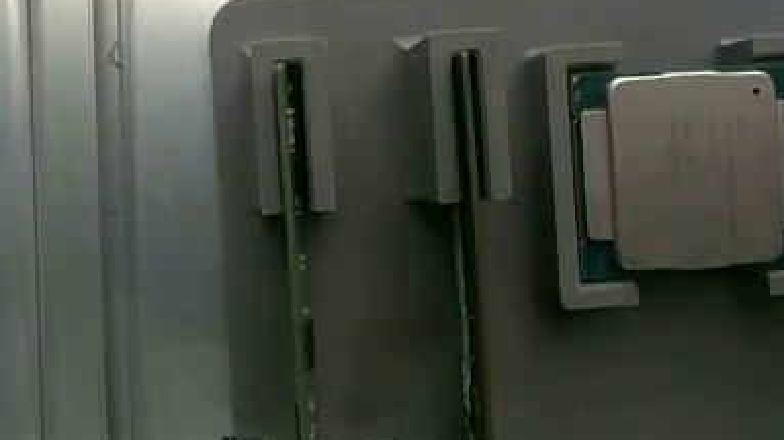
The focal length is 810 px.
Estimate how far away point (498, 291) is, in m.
0.186
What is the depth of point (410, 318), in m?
0.185
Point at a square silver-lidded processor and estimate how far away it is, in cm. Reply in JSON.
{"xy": [694, 136], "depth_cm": 17.4}
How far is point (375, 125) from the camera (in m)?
0.186
